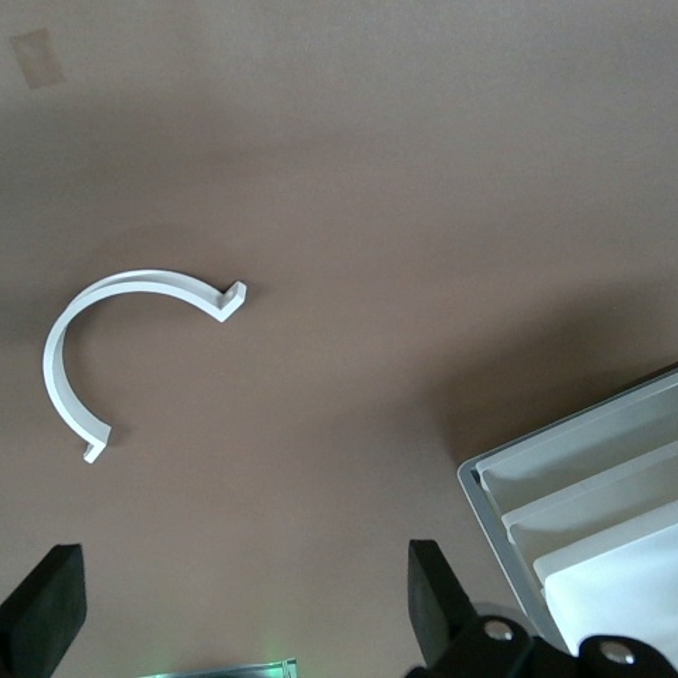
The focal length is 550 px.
the white curved strip left/right of gripper: Left
approach-axis distance from the fingertips to the white curved strip: 9.4 inches
